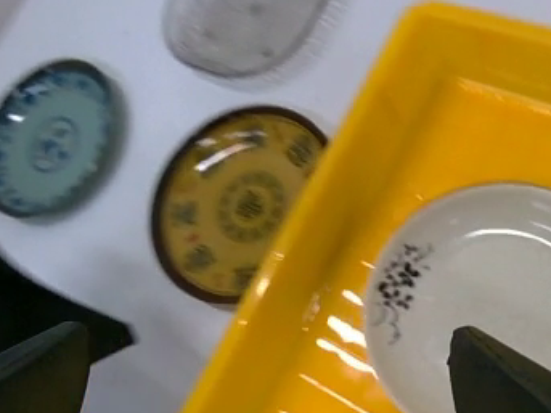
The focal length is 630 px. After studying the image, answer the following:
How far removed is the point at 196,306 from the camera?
455 millimetres

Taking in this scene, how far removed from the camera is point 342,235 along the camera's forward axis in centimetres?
40.5

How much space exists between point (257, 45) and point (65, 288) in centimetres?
24.9

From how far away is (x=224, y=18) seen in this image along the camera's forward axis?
1.764 ft

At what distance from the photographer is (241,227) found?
460 mm

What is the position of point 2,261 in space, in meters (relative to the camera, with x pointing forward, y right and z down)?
(0.327, -0.141, 0.028)

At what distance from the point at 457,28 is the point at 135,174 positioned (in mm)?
275

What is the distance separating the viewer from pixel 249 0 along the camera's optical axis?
0.533 m

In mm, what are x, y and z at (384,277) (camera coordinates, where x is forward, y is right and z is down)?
(384, 67, 44)

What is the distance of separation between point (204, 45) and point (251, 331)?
0.268m

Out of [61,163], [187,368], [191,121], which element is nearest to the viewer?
[187,368]

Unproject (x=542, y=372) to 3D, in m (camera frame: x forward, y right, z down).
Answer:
(0.107, 0.047, 0.029)

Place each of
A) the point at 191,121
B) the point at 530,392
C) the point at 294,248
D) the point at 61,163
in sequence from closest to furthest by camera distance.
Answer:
the point at 530,392, the point at 294,248, the point at 191,121, the point at 61,163

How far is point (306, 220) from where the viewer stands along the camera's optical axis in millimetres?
375

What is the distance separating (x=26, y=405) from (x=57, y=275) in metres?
0.427

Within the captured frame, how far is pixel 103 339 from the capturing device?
355 millimetres

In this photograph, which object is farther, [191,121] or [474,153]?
[191,121]

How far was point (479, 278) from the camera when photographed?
37.0cm

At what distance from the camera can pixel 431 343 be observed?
0.369 m

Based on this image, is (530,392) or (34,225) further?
(34,225)

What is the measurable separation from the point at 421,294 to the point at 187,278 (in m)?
0.171

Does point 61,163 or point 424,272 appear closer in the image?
point 424,272

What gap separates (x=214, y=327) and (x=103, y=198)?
159 mm
